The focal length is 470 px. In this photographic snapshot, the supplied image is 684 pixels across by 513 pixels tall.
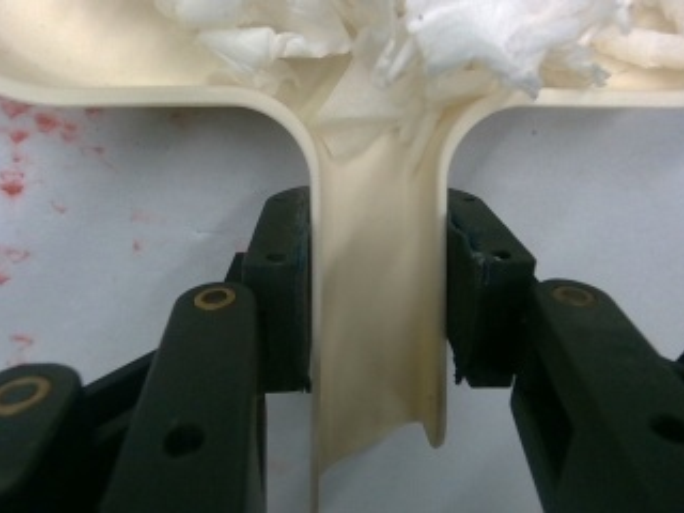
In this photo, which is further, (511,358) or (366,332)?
(366,332)

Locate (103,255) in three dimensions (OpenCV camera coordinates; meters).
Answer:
(-0.055, 0.000, 0.107)

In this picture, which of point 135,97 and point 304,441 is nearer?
point 135,97

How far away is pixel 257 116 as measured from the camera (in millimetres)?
103

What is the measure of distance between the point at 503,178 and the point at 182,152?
7.4cm

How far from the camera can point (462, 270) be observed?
6.9cm

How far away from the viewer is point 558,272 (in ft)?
0.37

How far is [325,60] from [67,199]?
66 millimetres

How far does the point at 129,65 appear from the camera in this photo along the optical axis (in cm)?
9.0

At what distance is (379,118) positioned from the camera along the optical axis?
0.08 meters

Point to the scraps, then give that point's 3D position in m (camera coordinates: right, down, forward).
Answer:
(449, 37), at (0.016, -0.034, 0.071)

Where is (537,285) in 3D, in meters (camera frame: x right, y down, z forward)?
(0.026, 0.004, 0.061)

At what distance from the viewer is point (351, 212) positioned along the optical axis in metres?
0.09

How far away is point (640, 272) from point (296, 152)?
9.0 cm

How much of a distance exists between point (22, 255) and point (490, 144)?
110 mm

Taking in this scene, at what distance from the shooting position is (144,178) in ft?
0.34

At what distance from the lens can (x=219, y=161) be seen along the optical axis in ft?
0.34

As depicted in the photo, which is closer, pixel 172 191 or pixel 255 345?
pixel 255 345
